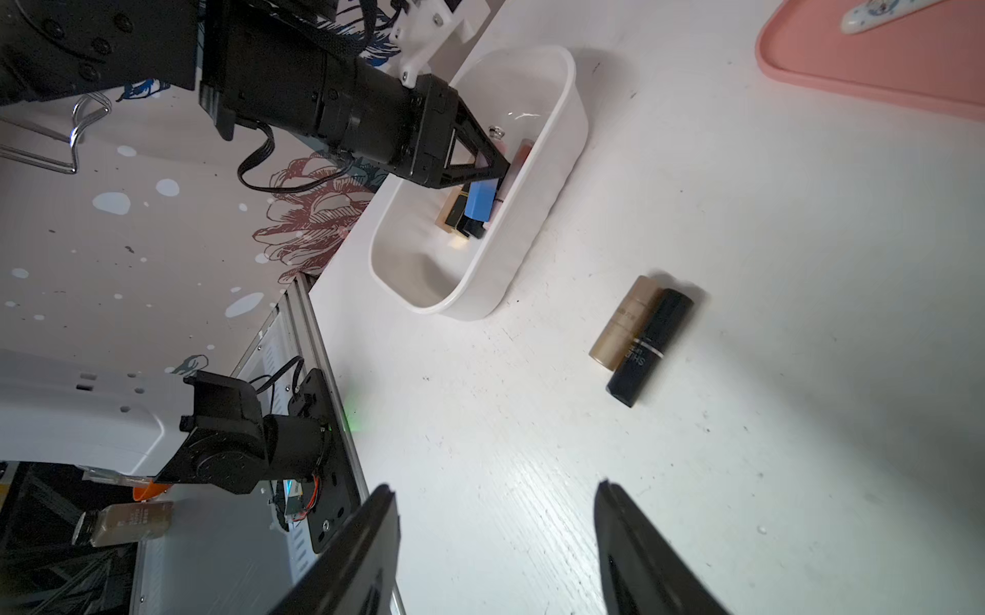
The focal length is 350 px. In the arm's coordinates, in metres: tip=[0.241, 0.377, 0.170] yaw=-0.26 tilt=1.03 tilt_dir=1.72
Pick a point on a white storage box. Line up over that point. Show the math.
White storage box: at (446, 276)
Where the gripper would land: (637, 489)
Offset right in the image ~ -0.171 m
Offset up in the image ~ 0.192 m
Image right, in the arm's axes = (cos(yaw), sin(yaw)) = (cos(-0.26), sin(-0.26)) = (0.966, -0.257)
Image up, in the arm's axes = (-sin(yaw), cos(yaw)) = (0.257, 0.966)
Move = offset right * image right + offset up * image up = -0.171 * (0.966, -0.257) + 0.192 * (0.257, 0.966) = (-0.116, 0.229) m
New position = tip + move = (0.241, 0.377) + (-0.116, 0.229) = (0.125, 0.606) m
Length of the move = sqrt((-0.116)**2 + 0.229**2) = 0.257 m
Lined up already (within 0.02 m)? 0.257 >= 0.02, so no
